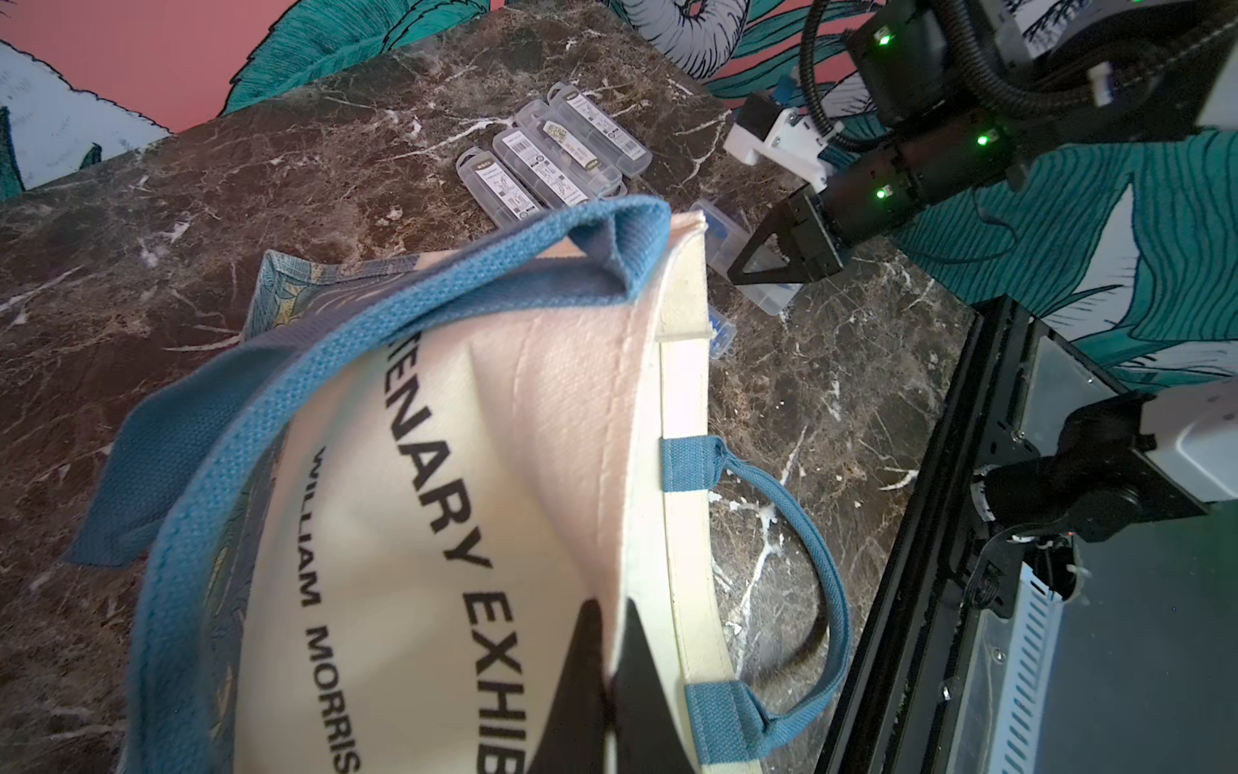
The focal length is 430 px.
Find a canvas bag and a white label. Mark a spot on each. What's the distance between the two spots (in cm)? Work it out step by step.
Canvas bag: pixel (582, 337), depth ≈ 10.1 cm
White label: pixel (587, 108), depth ≈ 50.7 cm
Offset in the image plane ≈ 28.3 cm
Depth offset = 50.7 - 10.1 = 40.6 cm
Distance = sqrt(offset in the image plane^2 + depth offset^2) = sqrt(28.3^2 + 40.6^2) = 49.5 cm
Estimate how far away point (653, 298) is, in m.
0.100
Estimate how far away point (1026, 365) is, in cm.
51.6
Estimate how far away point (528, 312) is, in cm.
10.8
